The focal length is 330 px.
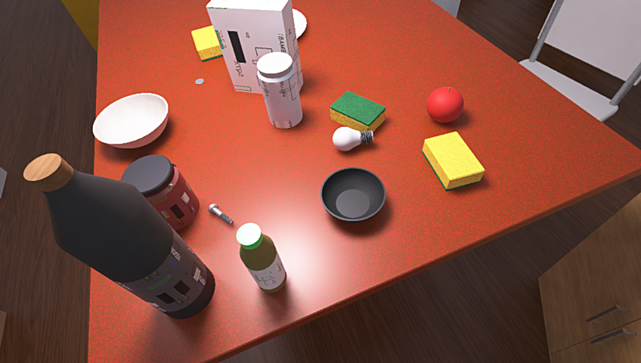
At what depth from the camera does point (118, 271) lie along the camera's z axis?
357mm

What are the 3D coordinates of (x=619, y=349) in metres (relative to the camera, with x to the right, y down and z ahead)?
(0.804, 0.452, 0.895)

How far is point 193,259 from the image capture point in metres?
0.464

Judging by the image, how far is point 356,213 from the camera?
23.08 inches

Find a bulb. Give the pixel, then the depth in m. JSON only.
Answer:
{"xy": [351, 138], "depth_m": 0.648}

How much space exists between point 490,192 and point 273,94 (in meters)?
0.445

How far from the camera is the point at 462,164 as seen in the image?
0.591 metres

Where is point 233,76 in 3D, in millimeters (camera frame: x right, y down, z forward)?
(-207, -250, 795)

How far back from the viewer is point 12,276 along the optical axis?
5.292 ft

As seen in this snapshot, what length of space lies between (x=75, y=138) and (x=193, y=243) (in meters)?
2.160

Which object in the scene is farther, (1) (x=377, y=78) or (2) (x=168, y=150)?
(1) (x=377, y=78)

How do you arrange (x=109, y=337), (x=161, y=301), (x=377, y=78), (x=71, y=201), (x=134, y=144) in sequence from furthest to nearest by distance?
(x=377, y=78) > (x=134, y=144) > (x=109, y=337) > (x=161, y=301) > (x=71, y=201)

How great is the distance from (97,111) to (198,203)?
44.6 centimetres

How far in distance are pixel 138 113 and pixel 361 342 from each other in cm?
112.3

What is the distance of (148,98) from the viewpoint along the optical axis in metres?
0.772

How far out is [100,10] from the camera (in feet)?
3.844

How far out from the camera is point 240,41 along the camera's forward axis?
2.330ft

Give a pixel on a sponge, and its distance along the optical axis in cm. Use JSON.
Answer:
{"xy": [207, 44], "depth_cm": 90.6}

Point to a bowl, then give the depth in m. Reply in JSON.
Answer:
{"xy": [352, 194], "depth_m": 0.611}

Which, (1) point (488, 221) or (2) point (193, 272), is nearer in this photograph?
(2) point (193, 272)
